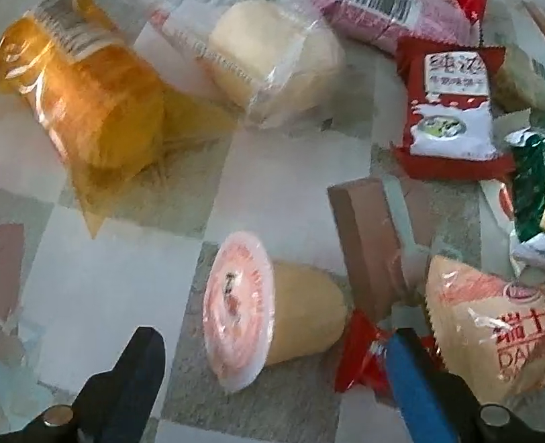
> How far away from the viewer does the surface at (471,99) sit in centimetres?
16.5
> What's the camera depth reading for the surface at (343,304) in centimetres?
12.7
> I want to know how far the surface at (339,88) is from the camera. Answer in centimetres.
19.5
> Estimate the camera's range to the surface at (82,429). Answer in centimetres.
6.9
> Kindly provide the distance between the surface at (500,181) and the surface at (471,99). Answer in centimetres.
4.2
